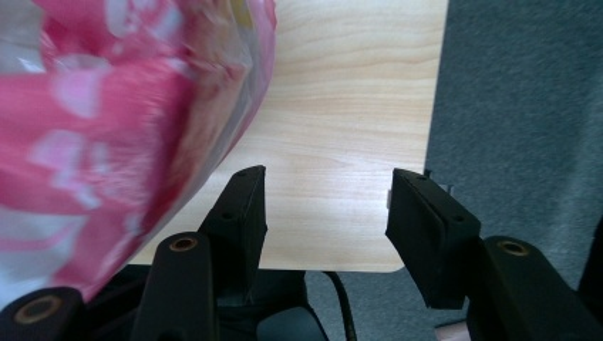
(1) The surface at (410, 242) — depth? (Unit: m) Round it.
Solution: 0.09 m.
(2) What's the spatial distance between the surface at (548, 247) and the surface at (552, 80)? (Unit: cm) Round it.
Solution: 56 cm.
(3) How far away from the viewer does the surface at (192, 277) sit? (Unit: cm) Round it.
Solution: 6 cm.
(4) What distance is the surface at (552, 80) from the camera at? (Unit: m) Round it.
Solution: 0.91 m.
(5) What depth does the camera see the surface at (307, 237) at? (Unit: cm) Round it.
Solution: 35 cm.
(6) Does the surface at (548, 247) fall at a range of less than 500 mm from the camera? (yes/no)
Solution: No.
